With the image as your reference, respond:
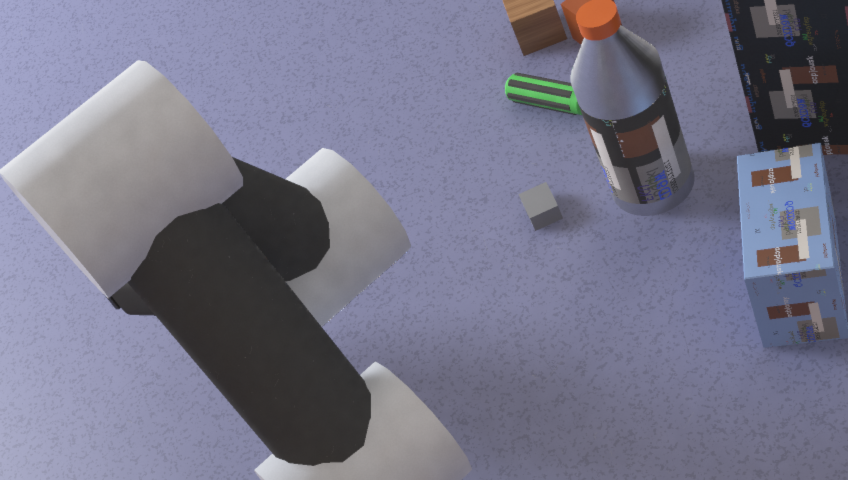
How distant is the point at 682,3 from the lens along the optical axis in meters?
1.276

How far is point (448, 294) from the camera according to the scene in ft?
3.774

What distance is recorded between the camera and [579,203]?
1.165m

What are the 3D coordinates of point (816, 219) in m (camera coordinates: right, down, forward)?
(0.268, -0.014, 0.970)

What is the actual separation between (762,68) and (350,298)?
367 mm

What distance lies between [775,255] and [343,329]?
0.371 metres

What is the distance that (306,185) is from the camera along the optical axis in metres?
0.908

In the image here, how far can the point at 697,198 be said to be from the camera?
1.126 m

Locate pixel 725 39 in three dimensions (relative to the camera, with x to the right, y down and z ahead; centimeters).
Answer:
(26.1, -17.3, 122.9)

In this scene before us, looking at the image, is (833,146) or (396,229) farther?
(833,146)

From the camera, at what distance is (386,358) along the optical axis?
113.0 centimetres

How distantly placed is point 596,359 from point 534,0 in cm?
37.7

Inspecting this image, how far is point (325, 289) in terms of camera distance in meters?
0.898

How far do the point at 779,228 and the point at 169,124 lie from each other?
44.5 centimetres

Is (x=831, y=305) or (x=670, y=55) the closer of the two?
(x=831, y=305)

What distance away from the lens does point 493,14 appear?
135.5 centimetres

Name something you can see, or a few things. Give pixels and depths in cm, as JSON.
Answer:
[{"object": "bottle", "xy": [630, 114], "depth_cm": 104.7}, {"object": "box", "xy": [791, 246], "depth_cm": 96.2}]

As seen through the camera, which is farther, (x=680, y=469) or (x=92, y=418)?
(x=92, y=418)
